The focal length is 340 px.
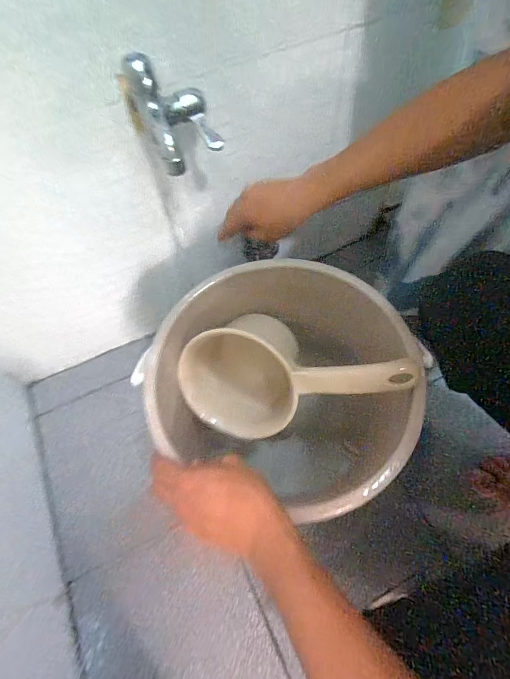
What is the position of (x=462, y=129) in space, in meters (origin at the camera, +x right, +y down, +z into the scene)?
(0.216, -0.219, 0.353)

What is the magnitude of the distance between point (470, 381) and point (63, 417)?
2.190 ft

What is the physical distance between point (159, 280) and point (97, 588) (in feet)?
1.649

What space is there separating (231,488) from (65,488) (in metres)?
0.438

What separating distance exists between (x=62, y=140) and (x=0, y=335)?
0.338 metres

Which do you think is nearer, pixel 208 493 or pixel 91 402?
pixel 208 493

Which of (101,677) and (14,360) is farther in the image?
(14,360)

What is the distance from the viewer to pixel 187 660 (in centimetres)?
48.0

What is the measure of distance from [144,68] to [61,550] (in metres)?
0.663

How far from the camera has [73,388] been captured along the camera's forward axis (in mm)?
666

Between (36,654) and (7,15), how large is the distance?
0.728 m

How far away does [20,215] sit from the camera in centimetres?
43.0

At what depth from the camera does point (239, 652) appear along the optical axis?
1.605 feet

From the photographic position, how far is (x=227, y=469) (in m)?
0.302

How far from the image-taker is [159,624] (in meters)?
0.500

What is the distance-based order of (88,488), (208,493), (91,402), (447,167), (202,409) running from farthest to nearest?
(91,402) → (88,488) → (202,409) → (447,167) → (208,493)

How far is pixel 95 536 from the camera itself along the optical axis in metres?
0.550

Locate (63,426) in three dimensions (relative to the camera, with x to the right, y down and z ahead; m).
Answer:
(-0.354, 0.162, 0.630)

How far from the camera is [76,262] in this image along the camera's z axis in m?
0.513

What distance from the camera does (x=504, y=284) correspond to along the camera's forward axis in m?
0.384

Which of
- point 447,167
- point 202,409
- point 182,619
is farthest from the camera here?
point 182,619

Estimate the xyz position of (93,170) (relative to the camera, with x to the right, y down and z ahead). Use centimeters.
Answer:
(-20.2, -21.2, 42.5)

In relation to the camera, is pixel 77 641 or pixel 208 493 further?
pixel 77 641
